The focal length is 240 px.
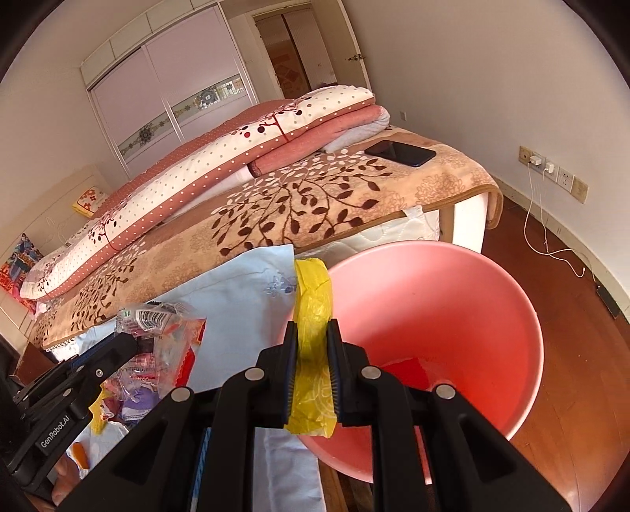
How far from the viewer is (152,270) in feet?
1.453

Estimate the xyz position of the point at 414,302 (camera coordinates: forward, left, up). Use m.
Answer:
(0.279, -0.125, -0.043)

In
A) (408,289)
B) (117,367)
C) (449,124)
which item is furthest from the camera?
(449,124)

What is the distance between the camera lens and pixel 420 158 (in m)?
0.400

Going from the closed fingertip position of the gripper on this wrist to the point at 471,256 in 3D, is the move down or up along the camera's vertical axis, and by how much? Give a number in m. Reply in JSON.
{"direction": "up", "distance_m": 0.047}

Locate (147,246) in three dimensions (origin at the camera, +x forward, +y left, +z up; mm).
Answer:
(532, 436, 55)

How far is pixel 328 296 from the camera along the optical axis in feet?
0.385

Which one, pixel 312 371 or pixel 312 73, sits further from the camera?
pixel 312 73

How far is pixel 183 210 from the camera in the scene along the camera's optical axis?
0.583 m

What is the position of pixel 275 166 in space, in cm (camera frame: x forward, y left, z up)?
(56.3, 9.2, 25.1)

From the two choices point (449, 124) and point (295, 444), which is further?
point (449, 124)

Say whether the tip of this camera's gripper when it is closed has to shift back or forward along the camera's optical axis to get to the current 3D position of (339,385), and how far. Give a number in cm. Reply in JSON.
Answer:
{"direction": "back", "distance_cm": 5.5}

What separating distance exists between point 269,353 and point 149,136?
2961 mm

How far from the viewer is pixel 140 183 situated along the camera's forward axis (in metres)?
1.263

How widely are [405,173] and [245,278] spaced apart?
319 millimetres

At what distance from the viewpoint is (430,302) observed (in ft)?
0.878

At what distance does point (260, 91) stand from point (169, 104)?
1.052 meters

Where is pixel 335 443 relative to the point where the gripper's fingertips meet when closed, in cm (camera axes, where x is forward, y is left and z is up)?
(1.5, -1.6, -9.3)

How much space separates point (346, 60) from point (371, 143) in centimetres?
242.9

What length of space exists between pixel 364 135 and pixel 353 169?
0.194 meters

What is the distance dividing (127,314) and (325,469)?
195 mm

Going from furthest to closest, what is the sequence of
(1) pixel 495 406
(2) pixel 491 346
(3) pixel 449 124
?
1. (3) pixel 449 124
2. (2) pixel 491 346
3. (1) pixel 495 406

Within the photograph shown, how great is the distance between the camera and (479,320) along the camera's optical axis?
211mm

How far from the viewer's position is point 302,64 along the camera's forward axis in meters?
2.448

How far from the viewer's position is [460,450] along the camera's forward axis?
0.040 meters

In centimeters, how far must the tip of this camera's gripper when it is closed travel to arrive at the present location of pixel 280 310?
15.2

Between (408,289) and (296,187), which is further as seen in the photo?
(296,187)
